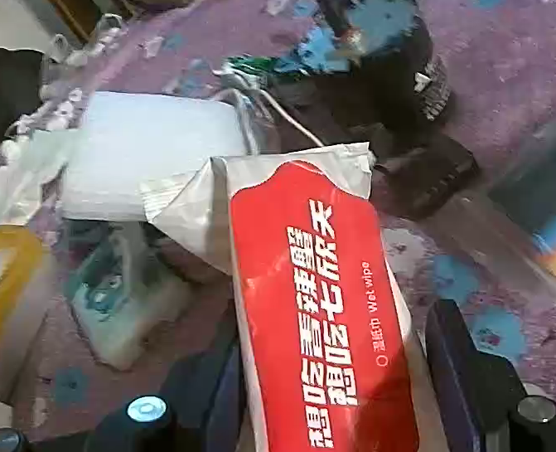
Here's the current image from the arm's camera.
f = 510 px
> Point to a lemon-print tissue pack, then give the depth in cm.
Can't see any lemon-print tissue pack
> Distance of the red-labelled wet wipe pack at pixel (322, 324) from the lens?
About 10.9 centimetres
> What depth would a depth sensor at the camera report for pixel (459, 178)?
About 18.2 centimetres
